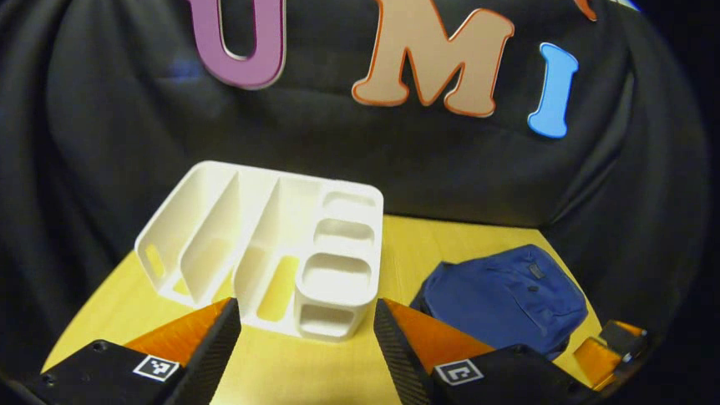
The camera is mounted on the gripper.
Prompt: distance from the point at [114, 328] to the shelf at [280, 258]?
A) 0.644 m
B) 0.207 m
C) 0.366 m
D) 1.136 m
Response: C

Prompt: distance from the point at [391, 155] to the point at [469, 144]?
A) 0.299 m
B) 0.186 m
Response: B

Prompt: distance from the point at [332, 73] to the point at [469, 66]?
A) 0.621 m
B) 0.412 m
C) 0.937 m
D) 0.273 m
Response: D

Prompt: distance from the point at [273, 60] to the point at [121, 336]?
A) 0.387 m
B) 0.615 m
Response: B

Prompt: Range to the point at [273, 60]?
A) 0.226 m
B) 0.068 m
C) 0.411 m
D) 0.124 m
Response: C

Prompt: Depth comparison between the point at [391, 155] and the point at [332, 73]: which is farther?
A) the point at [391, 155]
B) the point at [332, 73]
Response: A

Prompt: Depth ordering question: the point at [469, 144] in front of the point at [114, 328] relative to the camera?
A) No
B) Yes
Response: A

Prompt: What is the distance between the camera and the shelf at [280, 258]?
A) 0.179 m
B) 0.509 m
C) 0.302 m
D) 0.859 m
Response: B

